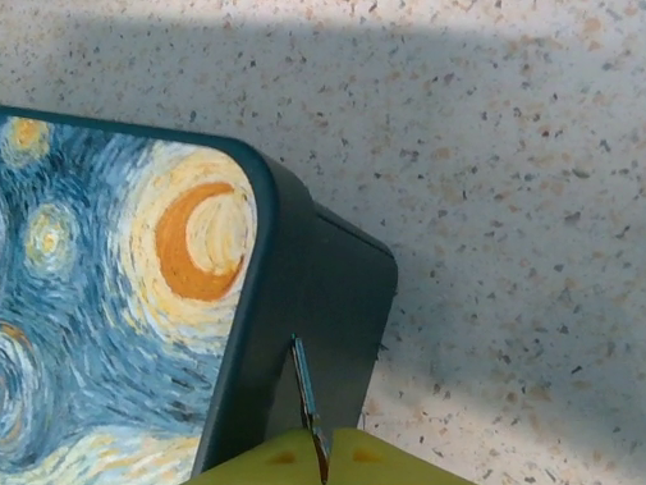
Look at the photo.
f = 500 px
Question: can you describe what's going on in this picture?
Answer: a yellow gripper at the bottom edge is holding a thin, shiny metal piece. behind it is a dark teal box with a swirly starry night style painting on top, sitting on a pale speckled surface. soft shadows fall across the surface.

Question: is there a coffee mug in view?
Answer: no, there's no coffee mug in view.

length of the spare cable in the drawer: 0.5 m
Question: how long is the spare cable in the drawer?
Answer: 0.5 m

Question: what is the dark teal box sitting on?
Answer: it's sitting on a pale speckled surface.

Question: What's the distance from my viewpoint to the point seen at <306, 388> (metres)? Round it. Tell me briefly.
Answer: 0.09 metres from the camera.

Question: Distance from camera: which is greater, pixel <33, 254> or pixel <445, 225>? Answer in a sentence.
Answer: That would be pixel <445, 225>.

